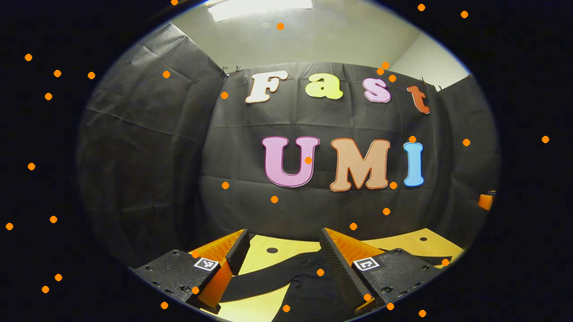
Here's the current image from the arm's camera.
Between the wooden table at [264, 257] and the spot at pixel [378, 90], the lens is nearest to the wooden table at [264, 257].
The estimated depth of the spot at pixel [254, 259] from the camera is 42.8 centimetres.
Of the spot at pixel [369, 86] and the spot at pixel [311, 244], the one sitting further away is the spot at pixel [369, 86].
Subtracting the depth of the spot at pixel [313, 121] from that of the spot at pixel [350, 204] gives -9.6 centimetres.
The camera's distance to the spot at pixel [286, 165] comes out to 72.5 centimetres.
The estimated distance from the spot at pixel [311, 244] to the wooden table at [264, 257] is 25.4 centimetres.
